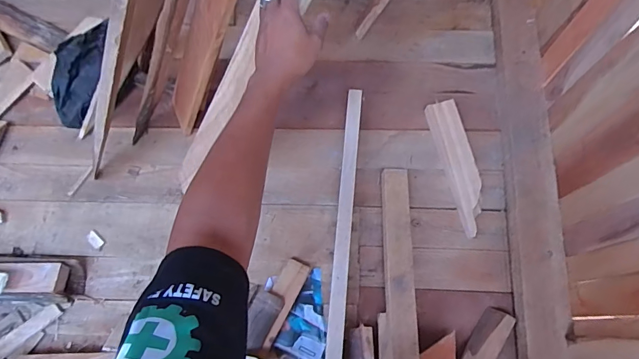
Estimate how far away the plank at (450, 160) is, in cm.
88.4
